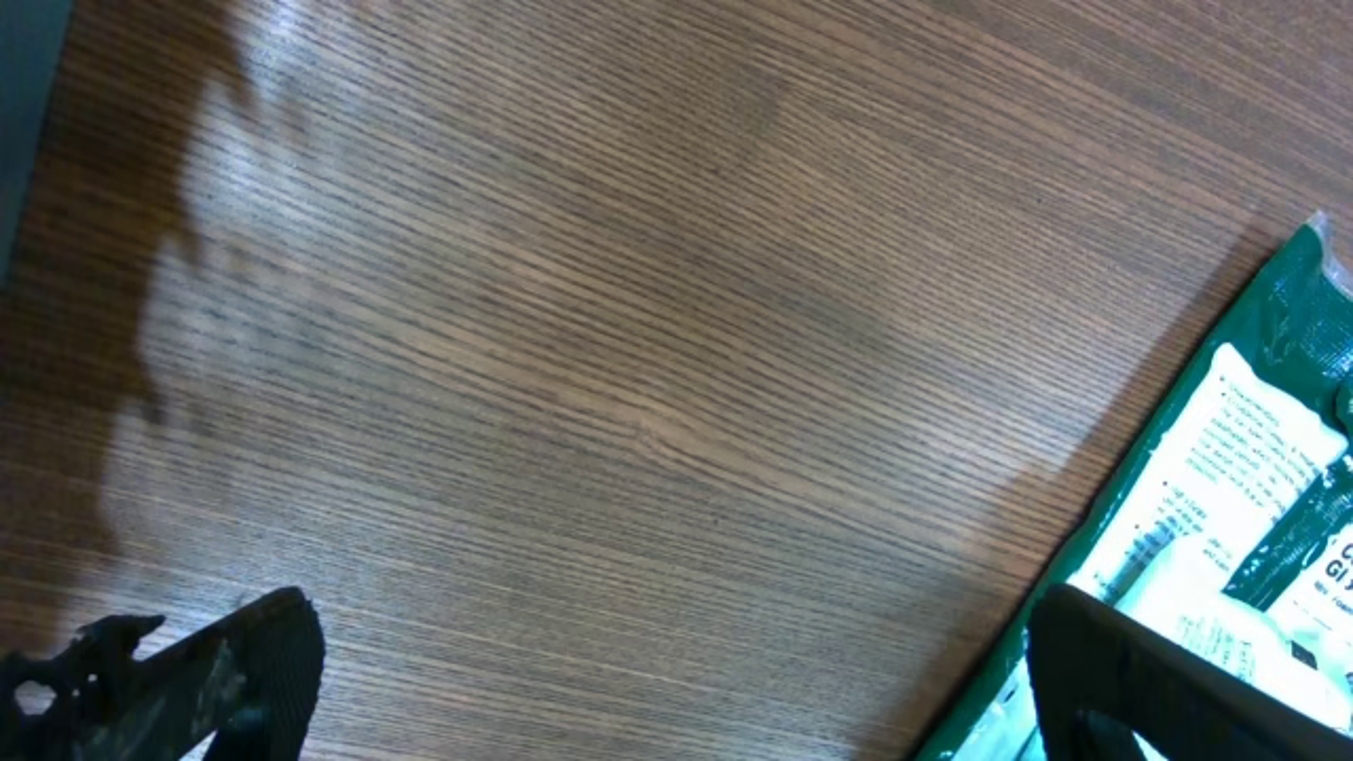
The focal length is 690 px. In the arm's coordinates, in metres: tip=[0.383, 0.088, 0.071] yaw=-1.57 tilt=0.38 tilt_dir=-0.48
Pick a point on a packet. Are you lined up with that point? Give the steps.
Packet: at (1242, 442)
Spot straight below the gripper: (616, 475)
Error right in the image ≈ 0.183 m
Error up in the image ≈ 0.005 m
Image right, in the arm's axes = (cos(yaw), sin(yaw)) = (cos(-1.57), sin(-1.57)) = (0.001, -1.000)
Image up, in the arm's axes = (-sin(yaw), cos(yaw)) = (1.000, 0.001)
Move = error right × image right + error up × image up = 0.183 × (0.001, -1.000) + 0.005 × (1.000, 0.001) = (0.005, -0.183) m
Goal = tip + move = (0.383, 0.088) + (0.005, -0.183) = (0.388, -0.095) m
Length of the move = √(0.005² + (-0.183)²) = 0.183 m
Lined up (within 0.02 m)? 0.183 ≥ 0.02, so no
